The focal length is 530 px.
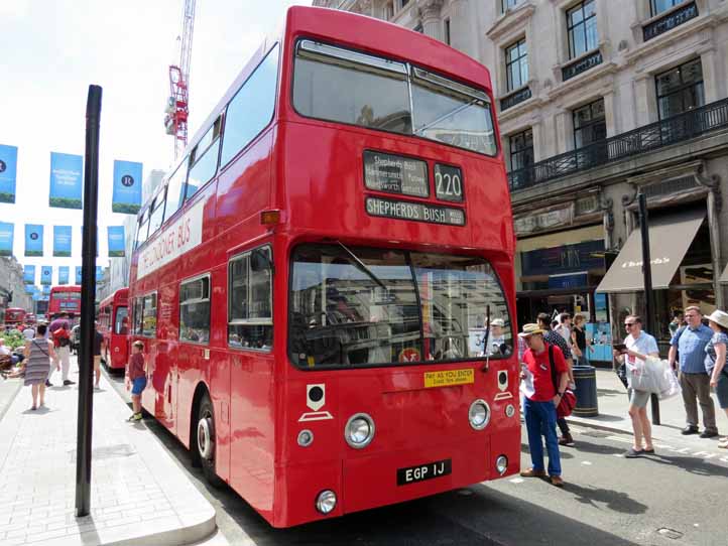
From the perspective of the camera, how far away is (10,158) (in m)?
19.0

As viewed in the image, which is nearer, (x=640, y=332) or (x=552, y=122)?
(x=640, y=332)

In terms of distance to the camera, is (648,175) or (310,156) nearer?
(310,156)

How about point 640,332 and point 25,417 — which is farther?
point 25,417

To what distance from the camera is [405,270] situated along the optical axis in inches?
179

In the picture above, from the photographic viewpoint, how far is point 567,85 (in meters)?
19.4

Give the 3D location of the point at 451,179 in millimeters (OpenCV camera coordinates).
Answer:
(814, -871, 4957)

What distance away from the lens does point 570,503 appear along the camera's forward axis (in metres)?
5.32

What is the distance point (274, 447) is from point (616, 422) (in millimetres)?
7406

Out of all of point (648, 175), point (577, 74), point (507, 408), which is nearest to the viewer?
point (507, 408)

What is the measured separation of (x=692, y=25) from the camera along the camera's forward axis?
50.9ft

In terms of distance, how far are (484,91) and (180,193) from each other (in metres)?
4.45

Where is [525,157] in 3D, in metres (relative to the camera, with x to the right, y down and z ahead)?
(6.68, -4.76, 21.91)

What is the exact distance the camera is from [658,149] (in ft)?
52.5

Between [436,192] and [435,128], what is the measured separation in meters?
0.68

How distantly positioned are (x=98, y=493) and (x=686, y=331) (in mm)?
8371

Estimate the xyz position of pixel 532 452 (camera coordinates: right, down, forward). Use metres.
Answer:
(1.99, 2.12, 6.24)

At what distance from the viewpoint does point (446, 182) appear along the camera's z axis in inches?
193

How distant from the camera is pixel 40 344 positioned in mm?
10938

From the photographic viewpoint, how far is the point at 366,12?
32.1 meters

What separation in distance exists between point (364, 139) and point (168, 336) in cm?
474

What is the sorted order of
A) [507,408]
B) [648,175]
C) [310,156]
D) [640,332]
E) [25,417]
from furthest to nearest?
[648,175]
[25,417]
[640,332]
[507,408]
[310,156]

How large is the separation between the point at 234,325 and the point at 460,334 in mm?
2094
